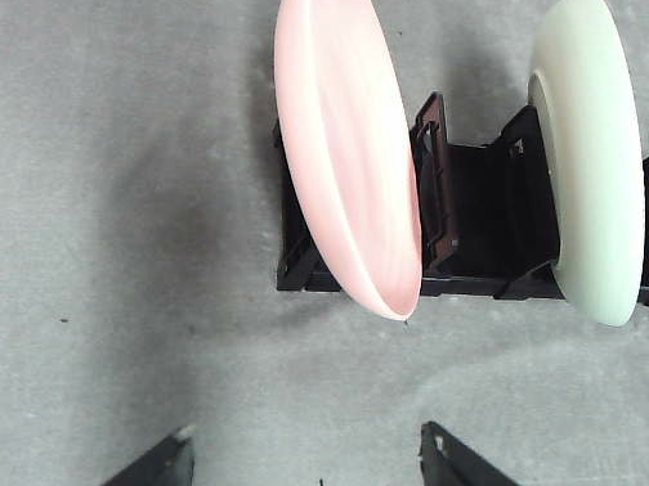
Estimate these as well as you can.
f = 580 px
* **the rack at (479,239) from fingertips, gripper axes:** 0.123 m to the right, 0.035 m down and 0.309 m forward
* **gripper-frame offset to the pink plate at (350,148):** 0.023 m to the right, 0.037 m up and 0.236 m forward
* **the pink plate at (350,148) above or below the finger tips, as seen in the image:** above
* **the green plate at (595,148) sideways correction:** 0.136 m to the right
